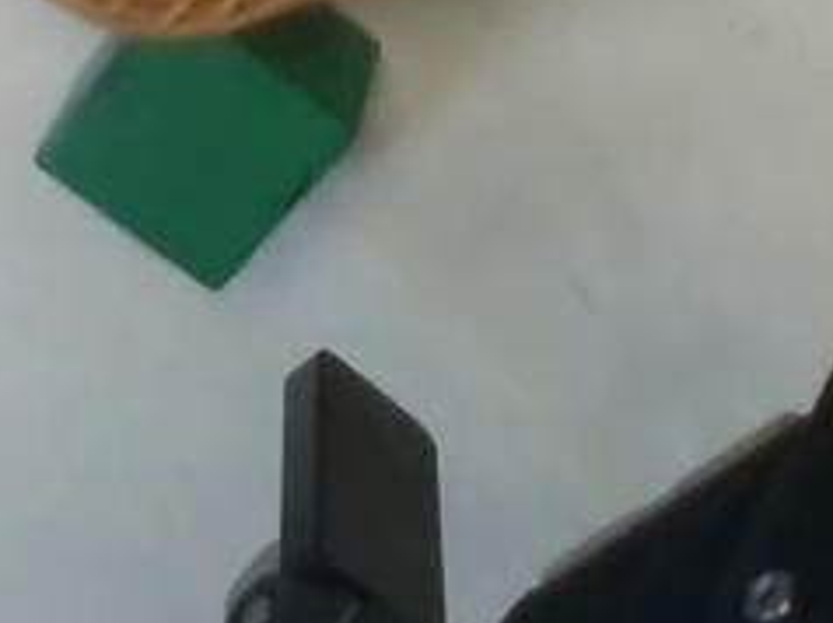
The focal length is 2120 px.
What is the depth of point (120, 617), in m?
0.568
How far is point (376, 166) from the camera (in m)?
0.484
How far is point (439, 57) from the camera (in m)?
0.467
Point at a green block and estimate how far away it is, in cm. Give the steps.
Location: (204, 138)
Endpoints: (124, 40), (314, 183)
Span in the image = √((314 - 124)² + (183 - 40)²) = 238 px
Real span ≈ 4.8 cm
Depth = focal length · real span / span in the image = 2120 · 4.8 / 238 = 42.8 cm
